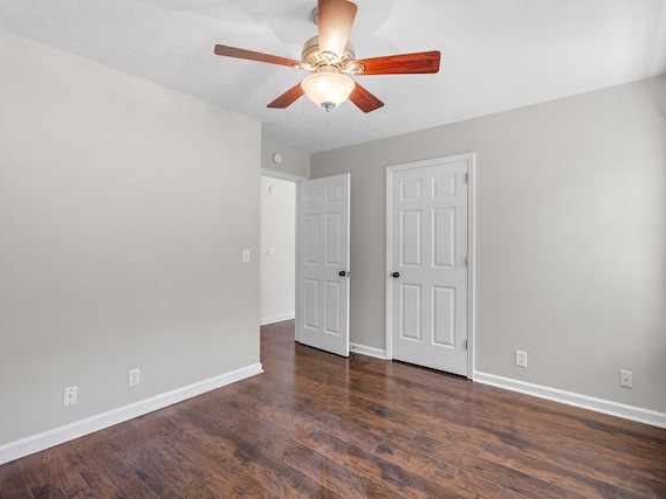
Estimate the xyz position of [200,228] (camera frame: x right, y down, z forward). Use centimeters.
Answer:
(-108, -17, 286)

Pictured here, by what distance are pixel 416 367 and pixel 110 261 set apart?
2805 mm

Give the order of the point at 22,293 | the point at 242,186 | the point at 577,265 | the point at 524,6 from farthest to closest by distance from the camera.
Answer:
1. the point at 242,186
2. the point at 577,265
3. the point at 22,293
4. the point at 524,6

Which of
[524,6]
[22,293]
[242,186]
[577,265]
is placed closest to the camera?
[524,6]

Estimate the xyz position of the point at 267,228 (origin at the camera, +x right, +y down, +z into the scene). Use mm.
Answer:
(-1024, -329, 5479)

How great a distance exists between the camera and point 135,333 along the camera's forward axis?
247 centimetres

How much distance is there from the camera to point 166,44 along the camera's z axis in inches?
81.0

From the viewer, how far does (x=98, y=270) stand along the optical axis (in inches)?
90.5

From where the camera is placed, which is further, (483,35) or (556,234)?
(556,234)

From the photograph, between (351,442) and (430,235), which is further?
(430,235)

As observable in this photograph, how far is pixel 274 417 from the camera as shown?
247cm

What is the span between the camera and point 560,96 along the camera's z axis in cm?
268

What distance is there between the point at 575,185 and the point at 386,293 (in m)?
1.90

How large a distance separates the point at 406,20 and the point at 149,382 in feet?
9.35

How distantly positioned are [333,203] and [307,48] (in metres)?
2.38

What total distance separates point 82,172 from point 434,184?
2.82 m

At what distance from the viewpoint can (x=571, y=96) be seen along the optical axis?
266cm

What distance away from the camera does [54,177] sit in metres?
2.12

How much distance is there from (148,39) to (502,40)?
201 centimetres

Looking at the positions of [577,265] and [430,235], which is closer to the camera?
[577,265]

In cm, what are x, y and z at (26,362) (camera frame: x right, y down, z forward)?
(-176, 65, 201)

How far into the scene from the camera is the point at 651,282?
94.5 inches

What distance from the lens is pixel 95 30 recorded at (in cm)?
193
